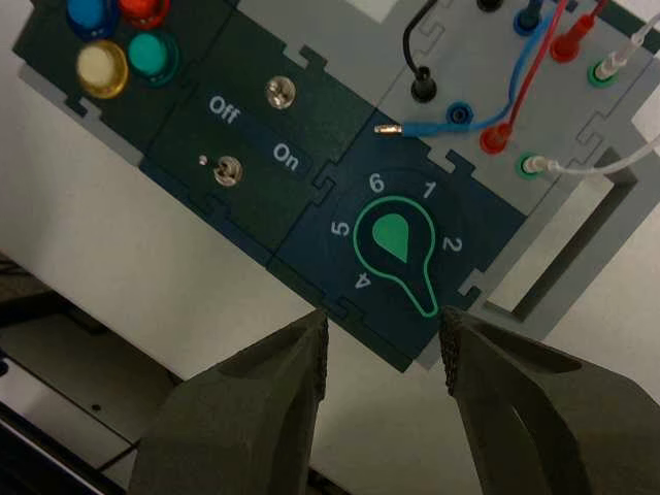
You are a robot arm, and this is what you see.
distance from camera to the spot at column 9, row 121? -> approx. 393 mm
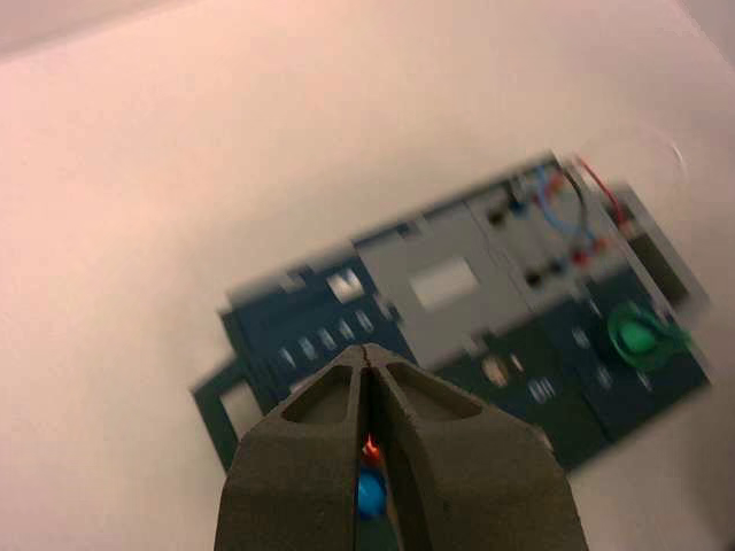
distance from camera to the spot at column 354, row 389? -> approx. 105 mm
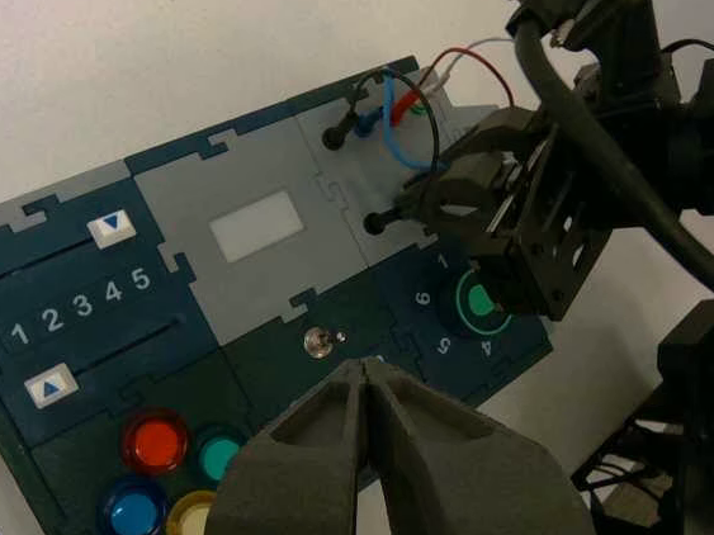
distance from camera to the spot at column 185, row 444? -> approx. 268 mm
